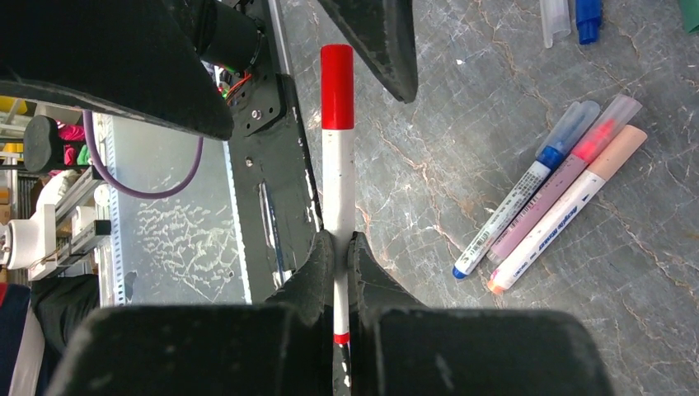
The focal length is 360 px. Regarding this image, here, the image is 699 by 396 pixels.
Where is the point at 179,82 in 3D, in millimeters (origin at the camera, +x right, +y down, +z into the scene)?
(-61, -42, 128)

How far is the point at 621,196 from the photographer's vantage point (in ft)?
0.65

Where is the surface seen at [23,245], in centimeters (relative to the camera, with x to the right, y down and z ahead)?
(-70.0, 10.0, 76.3)

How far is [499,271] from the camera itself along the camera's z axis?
228 millimetres

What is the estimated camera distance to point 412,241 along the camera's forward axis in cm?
27.7

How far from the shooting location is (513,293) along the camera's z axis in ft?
0.76

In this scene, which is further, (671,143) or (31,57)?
(671,143)

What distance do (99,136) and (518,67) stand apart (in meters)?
0.79

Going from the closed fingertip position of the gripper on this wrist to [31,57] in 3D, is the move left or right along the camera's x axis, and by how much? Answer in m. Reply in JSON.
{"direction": "left", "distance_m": 0.077}

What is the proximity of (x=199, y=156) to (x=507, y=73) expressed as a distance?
34.6 centimetres

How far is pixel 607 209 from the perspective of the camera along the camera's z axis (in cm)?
20.2

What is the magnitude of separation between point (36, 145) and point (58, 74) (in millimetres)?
2470

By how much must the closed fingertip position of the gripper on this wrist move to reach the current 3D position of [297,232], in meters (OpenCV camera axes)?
(-0.048, 0.016, 0.206)

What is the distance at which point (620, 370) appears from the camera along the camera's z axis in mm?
195

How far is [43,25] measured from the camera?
3.56 inches

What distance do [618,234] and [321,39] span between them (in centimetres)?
29.2

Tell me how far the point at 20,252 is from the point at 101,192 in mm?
279

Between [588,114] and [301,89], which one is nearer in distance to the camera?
[588,114]

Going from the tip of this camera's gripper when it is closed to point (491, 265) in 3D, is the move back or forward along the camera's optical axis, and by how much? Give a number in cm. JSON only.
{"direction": "forward", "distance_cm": 9.1}

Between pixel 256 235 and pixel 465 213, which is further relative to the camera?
pixel 256 235

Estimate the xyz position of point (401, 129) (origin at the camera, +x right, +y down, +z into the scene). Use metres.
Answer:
(0.044, -0.057, 0.288)

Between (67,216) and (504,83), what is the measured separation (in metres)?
0.91

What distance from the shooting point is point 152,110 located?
118 millimetres

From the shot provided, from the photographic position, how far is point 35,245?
77.5 centimetres

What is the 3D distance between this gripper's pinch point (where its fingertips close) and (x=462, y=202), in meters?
0.14

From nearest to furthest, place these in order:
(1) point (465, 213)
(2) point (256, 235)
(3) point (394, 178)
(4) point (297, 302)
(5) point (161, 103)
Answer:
(4) point (297, 302) < (5) point (161, 103) < (1) point (465, 213) < (3) point (394, 178) < (2) point (256, 235)

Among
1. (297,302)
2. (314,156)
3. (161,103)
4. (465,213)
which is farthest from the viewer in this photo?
(314,156)
